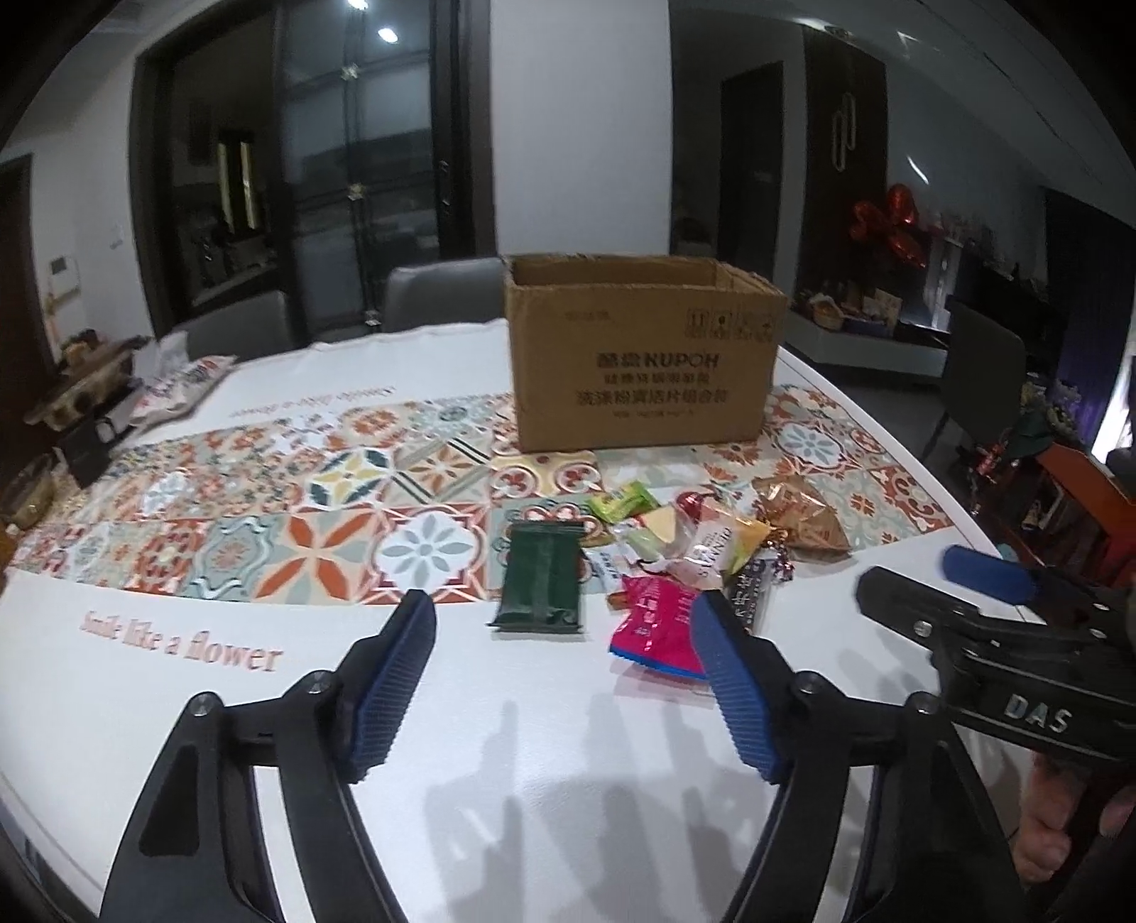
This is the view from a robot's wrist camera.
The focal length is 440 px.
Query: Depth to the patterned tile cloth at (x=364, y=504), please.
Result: 33.4 centimetres
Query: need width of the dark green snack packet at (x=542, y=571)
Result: 4.6 centimetres
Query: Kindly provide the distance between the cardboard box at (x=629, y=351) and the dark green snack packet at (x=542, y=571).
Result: 18.1 centimetres
